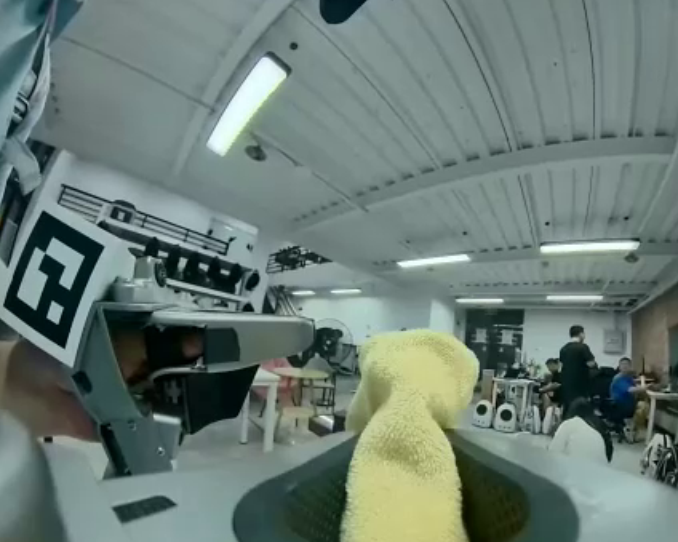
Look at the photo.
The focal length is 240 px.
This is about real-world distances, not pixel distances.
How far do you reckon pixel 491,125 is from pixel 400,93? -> 78.7 cm
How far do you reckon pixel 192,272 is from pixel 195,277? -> 6.8 cm
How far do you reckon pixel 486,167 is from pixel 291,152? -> 199.6 cm
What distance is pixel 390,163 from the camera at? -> 247.3 cm
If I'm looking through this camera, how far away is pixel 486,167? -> 190.3 cm
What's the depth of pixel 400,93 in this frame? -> 168.1 cm
